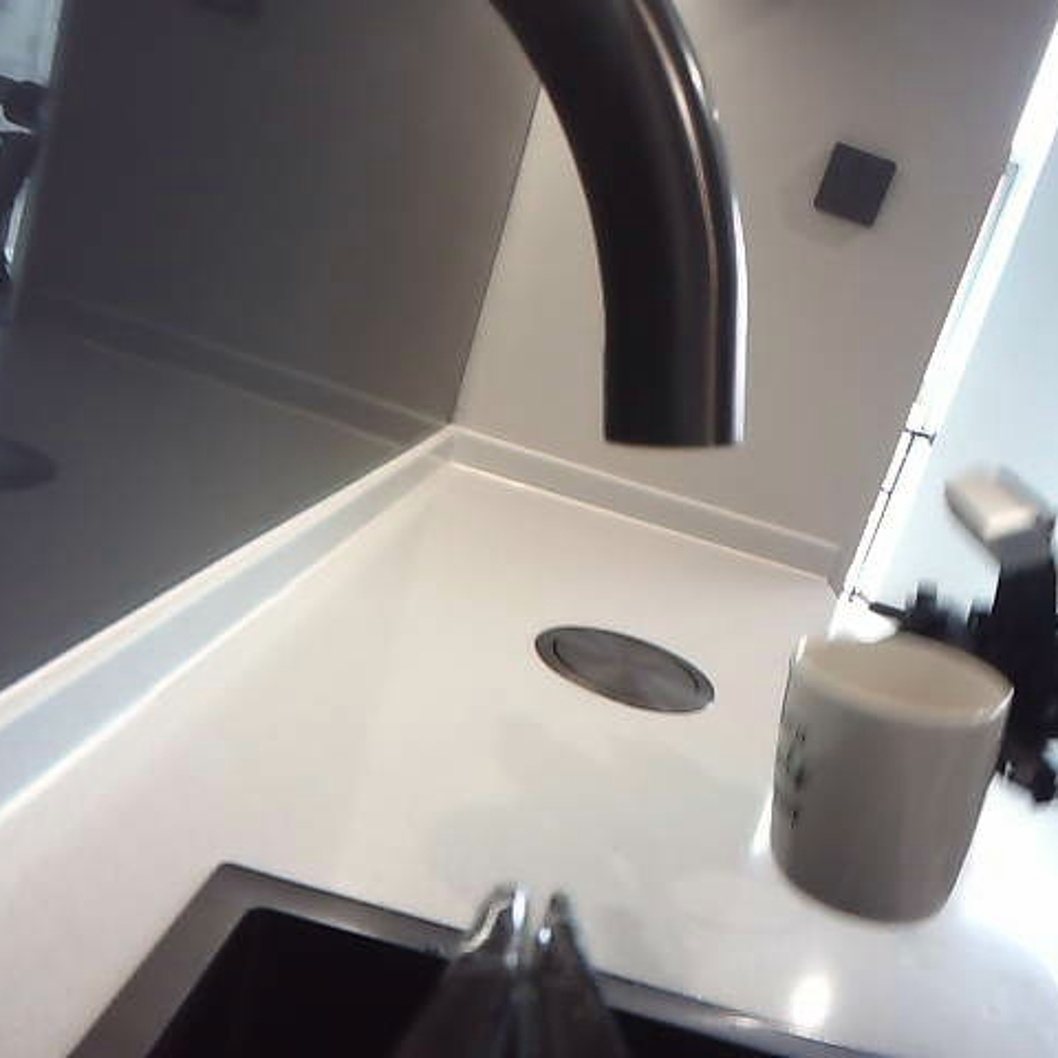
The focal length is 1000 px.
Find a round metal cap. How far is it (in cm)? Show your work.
Location: (627, 666)
Edge pixels: (538, 635), (710, 703)
Apparent size = √((710 - 538)² + (703 - 635)²) = 185 px
Actual size ≈ 16.7 cm
Depth = focal length · actual size / apparent size = 1000 · 16.7 / 185 = 90.3 cm
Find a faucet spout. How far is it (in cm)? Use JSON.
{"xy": [657, 219], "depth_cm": 14.6}
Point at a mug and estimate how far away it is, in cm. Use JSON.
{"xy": [884, 774], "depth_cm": 37.5}
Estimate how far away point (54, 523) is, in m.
0.487
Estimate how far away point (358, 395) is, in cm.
92.0
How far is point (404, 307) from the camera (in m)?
0.982
